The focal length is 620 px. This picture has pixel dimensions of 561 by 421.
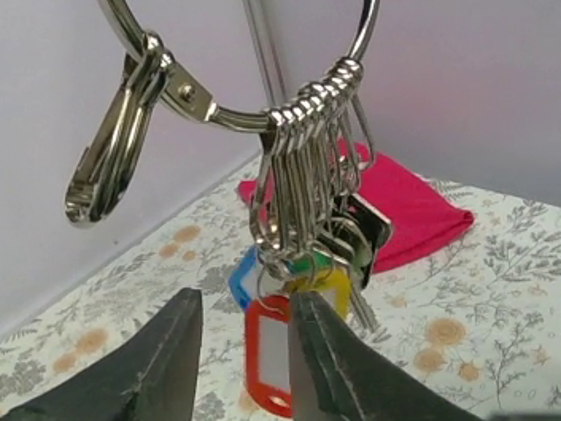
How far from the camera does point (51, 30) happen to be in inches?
29.92

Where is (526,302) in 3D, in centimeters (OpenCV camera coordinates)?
(25.0, 9.4, 63.5)

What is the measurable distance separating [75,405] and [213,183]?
3.076ft

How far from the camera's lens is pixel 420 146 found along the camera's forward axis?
3.004ft

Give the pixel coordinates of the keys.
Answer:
(291,196)

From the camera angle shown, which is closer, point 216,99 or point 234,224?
point 234,224

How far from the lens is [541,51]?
72.5 centimetres

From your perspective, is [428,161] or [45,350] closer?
[45,350]

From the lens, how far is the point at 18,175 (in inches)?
30.40

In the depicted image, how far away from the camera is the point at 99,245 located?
884 millimetres

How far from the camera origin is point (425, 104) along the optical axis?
0.870m

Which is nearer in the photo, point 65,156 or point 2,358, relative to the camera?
point 2,358

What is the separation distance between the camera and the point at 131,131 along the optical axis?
116mm

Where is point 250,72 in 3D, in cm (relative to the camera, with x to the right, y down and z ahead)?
(-5.0, -22.5, 101.3)

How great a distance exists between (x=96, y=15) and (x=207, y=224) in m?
0.319

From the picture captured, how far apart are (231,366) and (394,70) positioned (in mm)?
474

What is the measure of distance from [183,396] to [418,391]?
0.145 feet

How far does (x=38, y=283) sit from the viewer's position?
2.716 ft
